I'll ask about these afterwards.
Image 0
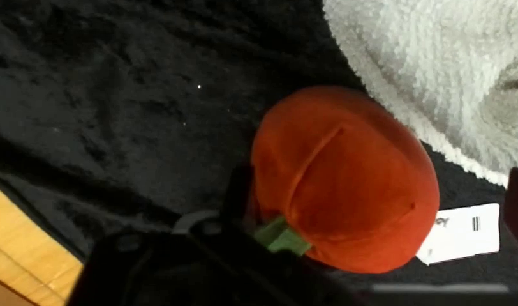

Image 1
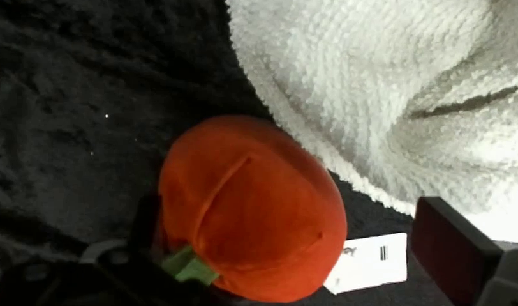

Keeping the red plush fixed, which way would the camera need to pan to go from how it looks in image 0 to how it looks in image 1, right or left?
Right
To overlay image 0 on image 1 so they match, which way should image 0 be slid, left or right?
Left
